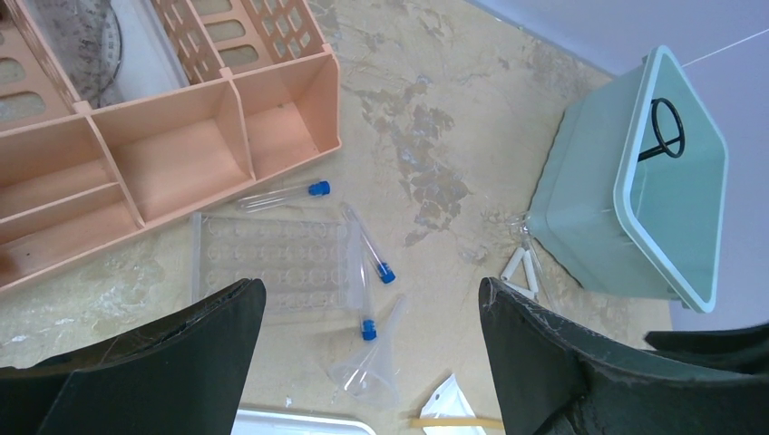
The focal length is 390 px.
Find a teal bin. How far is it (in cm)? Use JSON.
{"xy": [626, 213], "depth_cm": 38.0}
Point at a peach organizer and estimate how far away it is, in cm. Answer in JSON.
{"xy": [111, 169], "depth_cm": 22.6}
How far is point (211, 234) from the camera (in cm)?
30.6
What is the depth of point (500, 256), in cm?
48.0
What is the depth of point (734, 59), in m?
0.67
